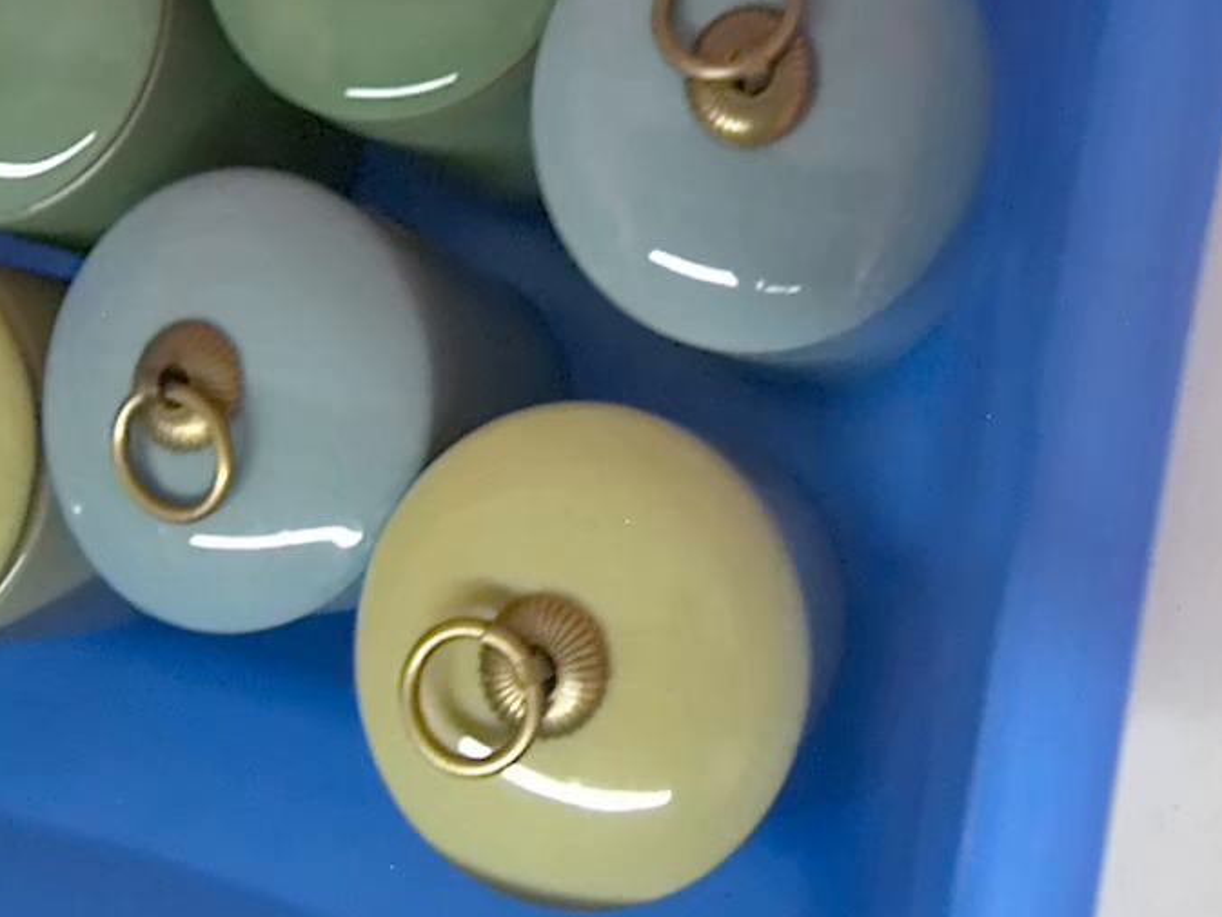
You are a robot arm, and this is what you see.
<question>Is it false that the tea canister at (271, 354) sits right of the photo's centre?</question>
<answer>yes</answer>
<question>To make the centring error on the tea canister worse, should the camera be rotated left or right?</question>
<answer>right</answer>
